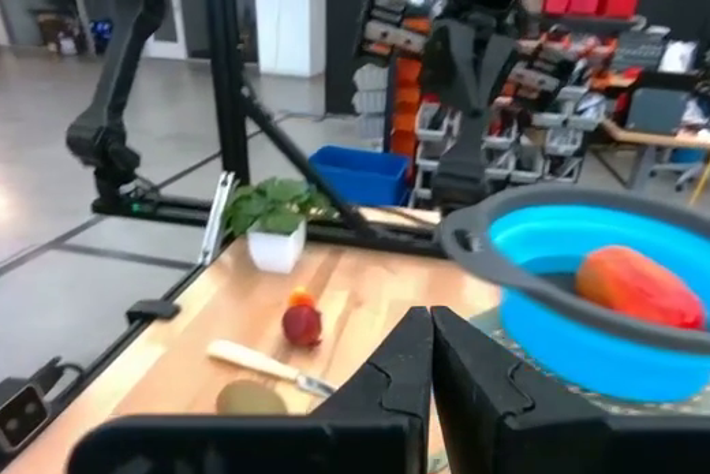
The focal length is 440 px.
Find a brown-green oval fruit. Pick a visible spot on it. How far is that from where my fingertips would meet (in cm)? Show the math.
Where the fingertips would meet: pixel (427, 322), depth ≈ 10.9 cm
Brown-green oval fruit: pixel (247, 398), depth ≈ 38.9 cm
Forward = object depth − fingertip depth = 38.9 − 10.9 = 28.0 cm
Right of the fingertips ≈ -13.1 cm
Down from the fingertips ≈ 11.4 cm
Distance = √(forward² + right² + down²) = √(28.0² + (-13.1)² + 11.4²) = 32.9 cm
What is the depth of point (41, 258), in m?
2.15
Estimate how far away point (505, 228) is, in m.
0.34
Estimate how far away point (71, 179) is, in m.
3.01
